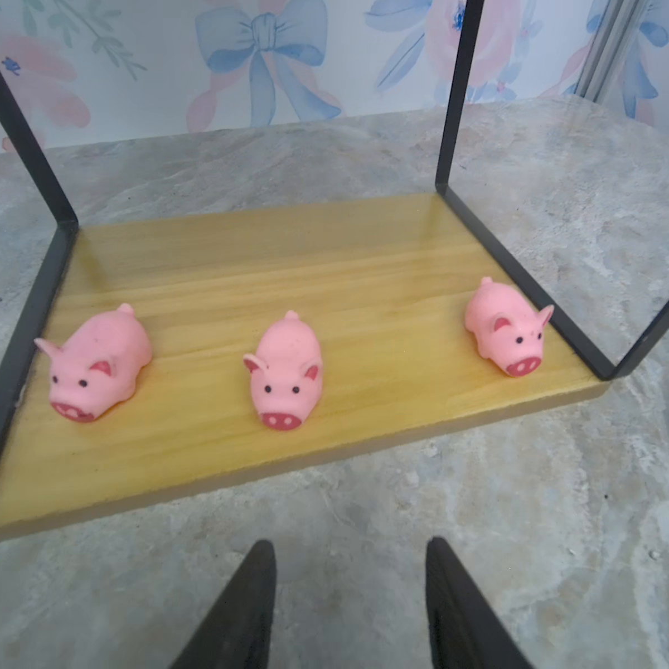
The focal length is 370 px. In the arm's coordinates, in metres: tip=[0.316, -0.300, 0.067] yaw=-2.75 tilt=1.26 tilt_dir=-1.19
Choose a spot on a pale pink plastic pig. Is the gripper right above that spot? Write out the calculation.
Pale pink plastic pig: pixel (282, 365)
Going straight down, the gripper lands at: (342, 615)
Gap right in the image: about -0.026 m
Gap up in the image: about 0.073 m
Image right, in the arm's axes = (cos(yaw), sin(yaw)) = (cos(-2.75), sin(-2.75)) = (-0.924, -0.382)
Image up, in the arm's axes = (-sin(yaw), cos(yaw)) = (0.382, -0.924)
Move = gap right * image right + gap up * image up = -0.026 * (-0.924, -0.382) + 0.073 * (0.382, -0.924) = (0.052, -0.058) m
New position = tip + move = (0.316, -0.300) + (0.052, -0.058) = (0.368, -0.358) m
Distance to move = sqrt(0.052^2 + (-0.058)^2) = 0.078 m
Lined up (within 0.02 m)? 0.078 >= 0.02, so no
